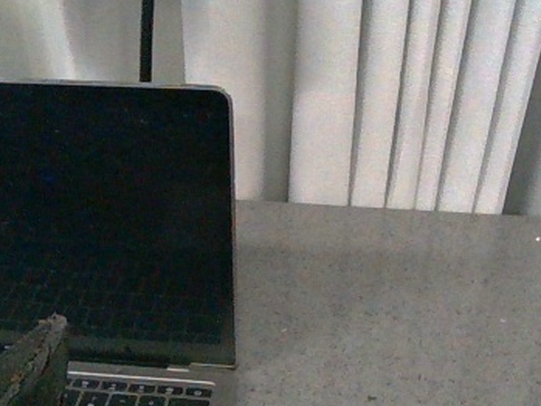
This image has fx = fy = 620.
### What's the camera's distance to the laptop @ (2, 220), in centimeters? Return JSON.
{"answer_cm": 35.7}

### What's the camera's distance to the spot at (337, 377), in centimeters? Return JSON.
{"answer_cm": 43.1}

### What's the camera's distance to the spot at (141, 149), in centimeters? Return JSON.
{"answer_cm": 32.2}

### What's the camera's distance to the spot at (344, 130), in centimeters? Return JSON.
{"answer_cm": 57.5}

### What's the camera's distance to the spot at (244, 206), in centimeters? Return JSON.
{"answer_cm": 62.1}

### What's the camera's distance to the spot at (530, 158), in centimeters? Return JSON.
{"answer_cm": 61.8}

